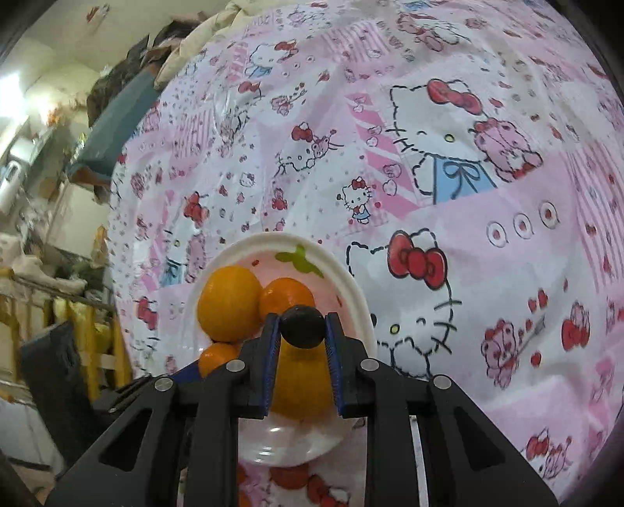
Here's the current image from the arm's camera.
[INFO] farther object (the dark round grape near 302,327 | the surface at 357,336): The surface at 357,336
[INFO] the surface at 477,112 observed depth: 13.0 centimetres
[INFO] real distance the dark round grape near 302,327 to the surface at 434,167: 14.3 centimetres
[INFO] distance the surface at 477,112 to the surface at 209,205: 29.6 centimetres
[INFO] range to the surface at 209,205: 26.8 centimetres
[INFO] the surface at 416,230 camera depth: 14.8 centimetres
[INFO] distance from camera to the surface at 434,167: 14.9 centimetres
